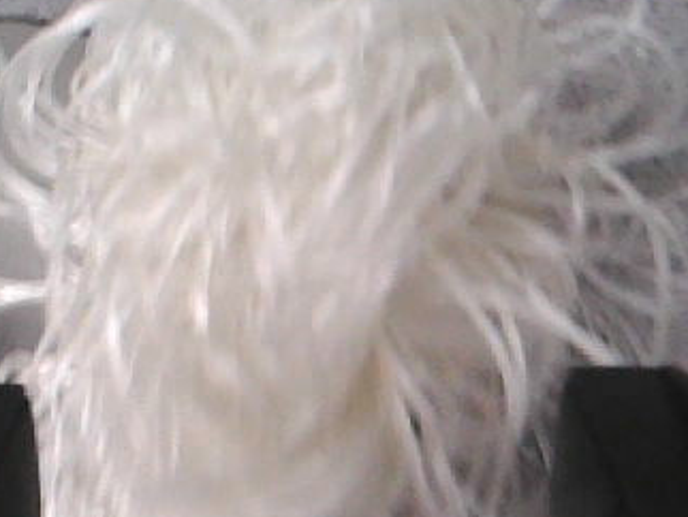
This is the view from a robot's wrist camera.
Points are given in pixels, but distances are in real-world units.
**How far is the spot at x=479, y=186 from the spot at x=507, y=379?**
1.6 inches.

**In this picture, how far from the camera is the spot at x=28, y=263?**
9.8 inches.

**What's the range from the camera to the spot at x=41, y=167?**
10.2 inches.

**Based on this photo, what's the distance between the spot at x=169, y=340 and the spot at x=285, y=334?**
0.8 inches.

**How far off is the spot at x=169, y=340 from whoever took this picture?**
7.2 inches.

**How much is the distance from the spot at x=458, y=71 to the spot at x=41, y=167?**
5.0 inches.

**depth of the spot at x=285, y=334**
6.9 inches.

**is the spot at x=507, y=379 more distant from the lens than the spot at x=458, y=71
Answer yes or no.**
Yes.

